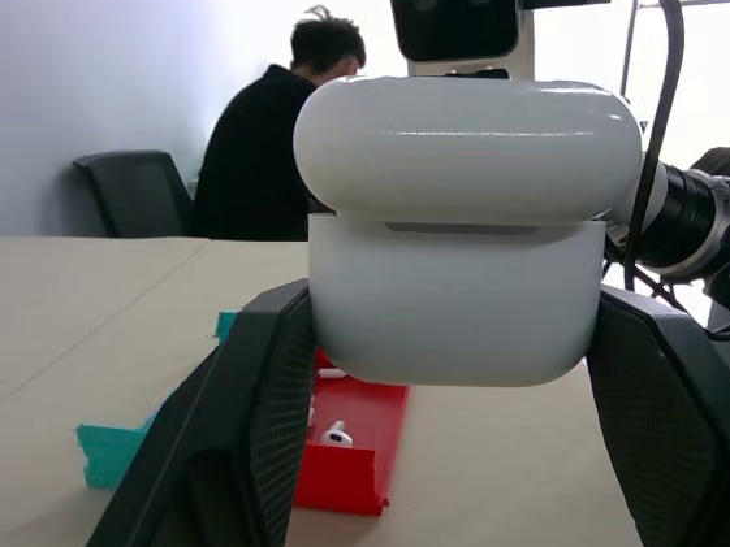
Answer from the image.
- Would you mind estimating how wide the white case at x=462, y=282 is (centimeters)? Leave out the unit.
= 5.0
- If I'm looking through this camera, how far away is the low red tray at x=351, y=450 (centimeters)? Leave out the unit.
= 23.5
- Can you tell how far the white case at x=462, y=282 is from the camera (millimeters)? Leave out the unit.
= 83
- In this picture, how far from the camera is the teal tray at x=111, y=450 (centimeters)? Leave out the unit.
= 26.1
